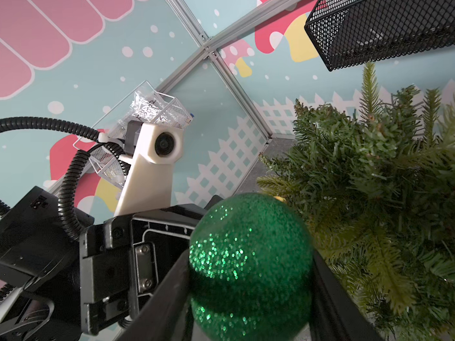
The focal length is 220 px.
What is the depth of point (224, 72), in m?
0.815
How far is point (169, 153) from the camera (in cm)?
19.4
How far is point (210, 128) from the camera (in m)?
0.821
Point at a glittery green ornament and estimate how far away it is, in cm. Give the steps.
Pixel: (249, 249)
Endpoints: (190, 267), (311, 267)
Size in pixels = 311 − 190 = 121 px
Real size ≈ 4.5 cm
Distance from the camera = focal length × real size / size in pixels = 220 × 4.5 / 121 = 8.2 cm
